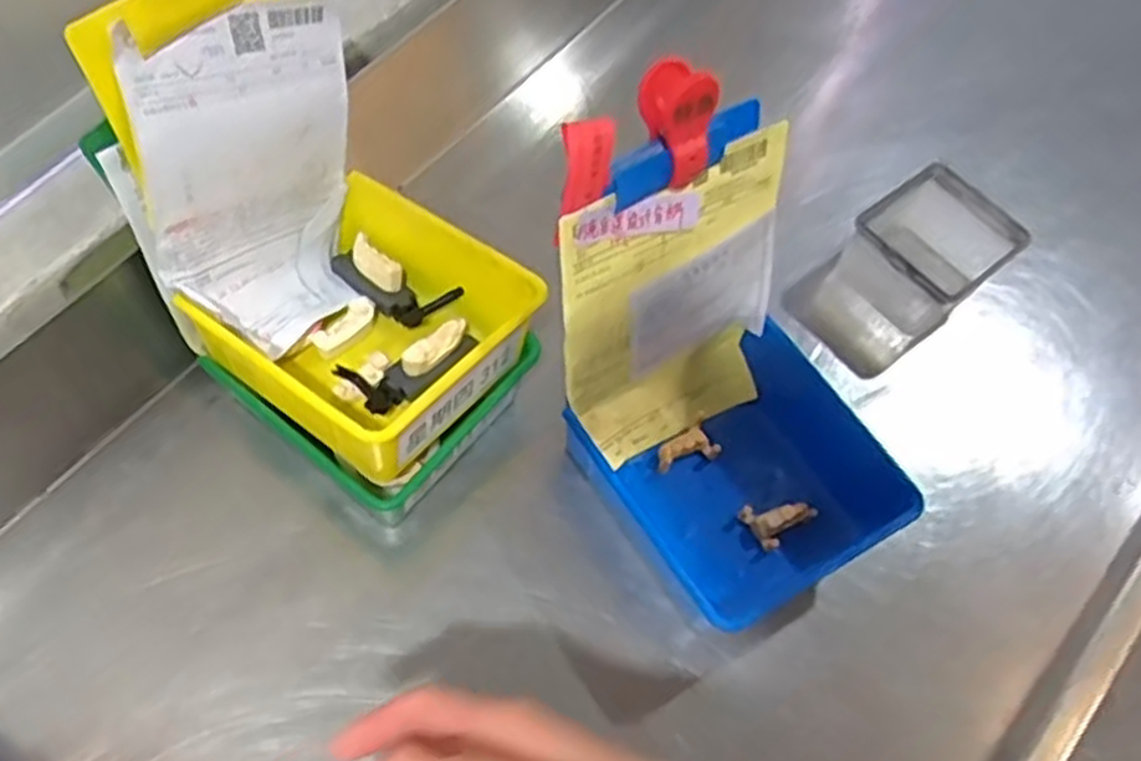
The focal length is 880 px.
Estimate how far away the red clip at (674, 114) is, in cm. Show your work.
Endpoints: (692, 66), (670, 188)
Physical span ≈ 6.3 cm
Span in the image = √((692 − 670)² + (188 − 66)²) = 124 px
Distance from the camera = focal length × physical span / span in the image = 880 × 6.3 / 124 = 44.7 cm
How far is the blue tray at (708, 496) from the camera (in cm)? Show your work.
Endpoints: (570, 409), (753, 625)
Physical span ≈ 18.4 cm
Span in the image = √((753 − 570)² + (625 − 409)²) = 283 px
Distance from the camera = focal length × physical span / span in the image = 880 × 18.4 / 283 = 57.2 cm
